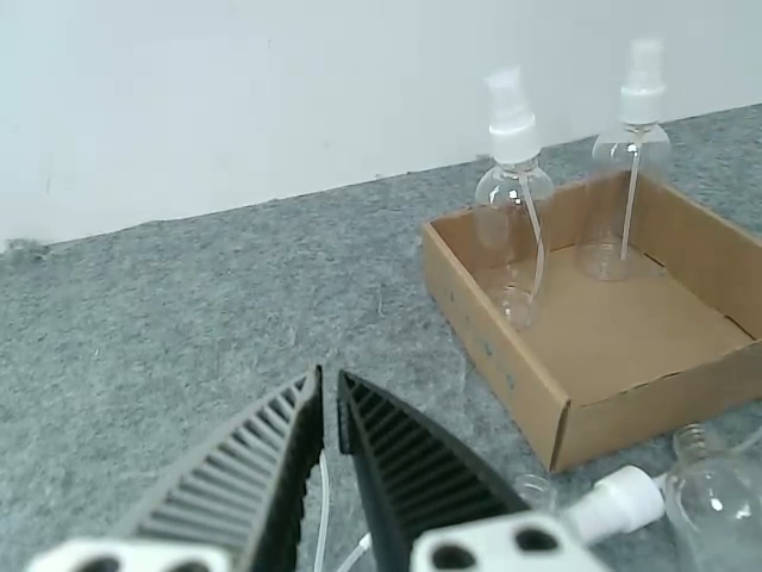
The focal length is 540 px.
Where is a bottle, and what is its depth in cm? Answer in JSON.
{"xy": [631, 154], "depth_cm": 31.3}
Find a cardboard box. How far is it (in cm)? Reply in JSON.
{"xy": [636, 358], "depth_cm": 30.0}
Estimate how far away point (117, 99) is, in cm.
40.6
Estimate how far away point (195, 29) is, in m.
0.39
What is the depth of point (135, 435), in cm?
29.1
